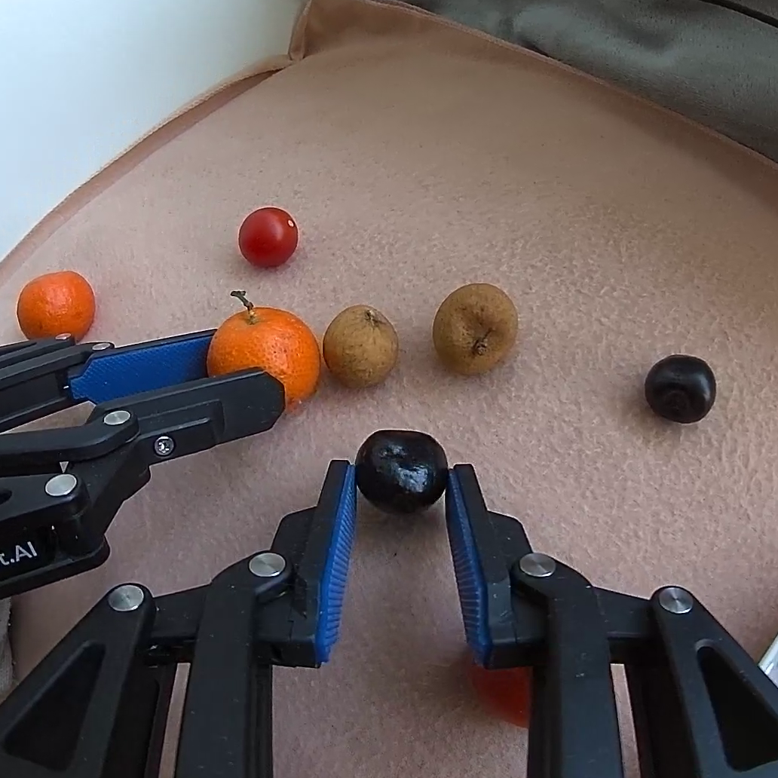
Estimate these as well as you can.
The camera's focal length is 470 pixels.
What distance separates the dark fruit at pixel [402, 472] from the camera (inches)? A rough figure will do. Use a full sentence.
Seen from the camera, the dark fruit at pixel [402, 472] lies at a depth of 4 in.
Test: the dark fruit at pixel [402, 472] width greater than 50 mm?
no
